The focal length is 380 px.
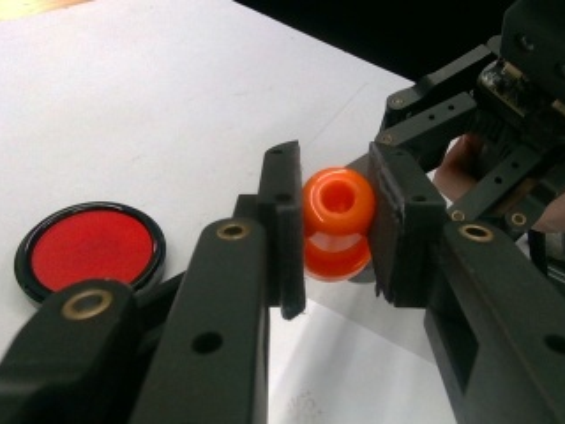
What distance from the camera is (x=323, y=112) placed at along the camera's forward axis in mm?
372

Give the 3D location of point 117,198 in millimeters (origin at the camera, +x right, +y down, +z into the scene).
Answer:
(-102, -8, 245)

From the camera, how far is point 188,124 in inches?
12.31

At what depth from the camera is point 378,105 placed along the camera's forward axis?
407mm

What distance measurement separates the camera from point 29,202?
230 mm

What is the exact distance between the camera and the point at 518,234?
140mm

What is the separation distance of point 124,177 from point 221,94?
0.447ft

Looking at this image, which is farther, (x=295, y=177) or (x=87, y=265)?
(x=87, y=265)

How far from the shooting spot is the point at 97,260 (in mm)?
199

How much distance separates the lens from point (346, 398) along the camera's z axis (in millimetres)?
186

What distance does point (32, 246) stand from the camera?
0.20 m

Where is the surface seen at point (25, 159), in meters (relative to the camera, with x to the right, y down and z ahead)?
(-0.162, -0.033, 0.252)

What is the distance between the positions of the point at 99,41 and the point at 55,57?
0.05 metres

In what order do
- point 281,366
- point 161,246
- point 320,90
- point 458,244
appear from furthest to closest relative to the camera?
point 320,90 > point 161,246 > point 281,366 > point 458,244

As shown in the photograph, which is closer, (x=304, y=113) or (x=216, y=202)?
(x=216, y=202)

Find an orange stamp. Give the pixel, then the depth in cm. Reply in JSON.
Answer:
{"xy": [338, 202], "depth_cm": 10.2}

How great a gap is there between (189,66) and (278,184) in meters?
0.33

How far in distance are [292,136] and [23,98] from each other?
0.20 metres
